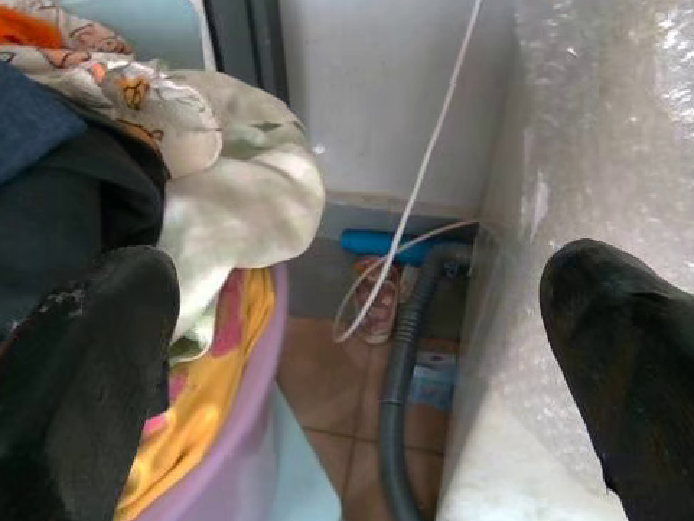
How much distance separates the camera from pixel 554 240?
28.7 cm

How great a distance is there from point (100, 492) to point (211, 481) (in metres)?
0.195

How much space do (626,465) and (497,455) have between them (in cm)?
44.7

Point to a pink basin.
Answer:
(221, 476)

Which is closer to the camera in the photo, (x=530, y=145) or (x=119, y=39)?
(x=530, y=145)

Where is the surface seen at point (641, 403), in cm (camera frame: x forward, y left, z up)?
(7.4, -3.7, -1.8)

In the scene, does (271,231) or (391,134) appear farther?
(391,134)

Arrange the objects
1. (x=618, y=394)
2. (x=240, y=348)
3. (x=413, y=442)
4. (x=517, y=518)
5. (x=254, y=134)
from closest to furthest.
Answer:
(x=618, y=394), (x=240, y=348), (x=254, y=134), (x=517, y=518), (x=413, y=442)

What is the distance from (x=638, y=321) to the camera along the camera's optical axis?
7.6cm

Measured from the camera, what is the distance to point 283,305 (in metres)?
0.300

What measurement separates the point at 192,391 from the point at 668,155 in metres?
0.207

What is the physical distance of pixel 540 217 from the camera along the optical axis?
294 mm

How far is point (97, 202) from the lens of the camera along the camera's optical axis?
0.215 metres

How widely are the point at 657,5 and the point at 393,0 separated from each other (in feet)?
2.043

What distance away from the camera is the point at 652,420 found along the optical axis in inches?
2.84

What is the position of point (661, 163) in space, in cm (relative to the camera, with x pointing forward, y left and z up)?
(22.0, -11.7, 3.6)

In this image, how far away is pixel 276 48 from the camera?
809 mm

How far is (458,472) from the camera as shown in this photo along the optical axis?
1.875ft
